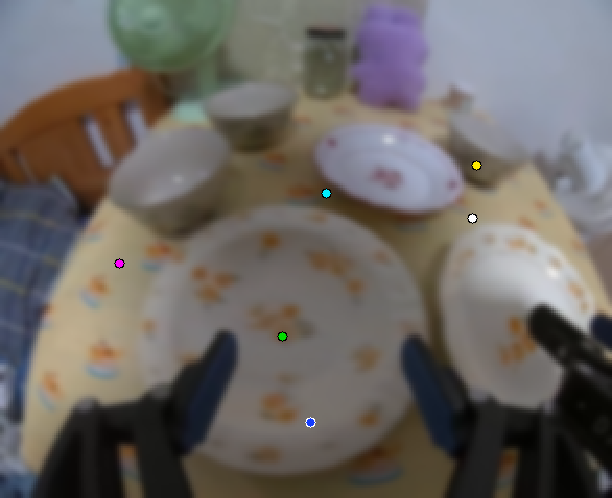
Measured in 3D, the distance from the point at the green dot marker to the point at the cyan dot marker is 0.17 m.
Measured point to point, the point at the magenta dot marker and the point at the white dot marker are 0.40 m apart.
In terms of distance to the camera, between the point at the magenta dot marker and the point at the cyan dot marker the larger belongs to the point at the cyan dot marker.
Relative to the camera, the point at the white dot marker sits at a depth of 0.29 m.
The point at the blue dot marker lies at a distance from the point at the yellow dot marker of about 0.33 m.
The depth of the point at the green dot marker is 0.20 m.
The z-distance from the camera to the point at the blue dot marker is 0.15 m.
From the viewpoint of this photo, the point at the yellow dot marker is 0.29 m away.
